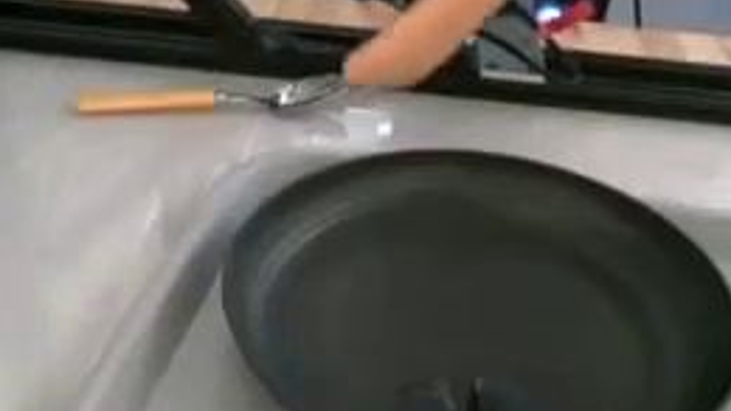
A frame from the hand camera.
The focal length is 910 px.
- the surface at column 678, row 139 or the plate @ column 476, row 305 in front: plate @ column 476, row 305
- the surface at column 9, row 195 camera range (cm): 55
- camera depth of the surface at column 49, row 38 (cm): 72
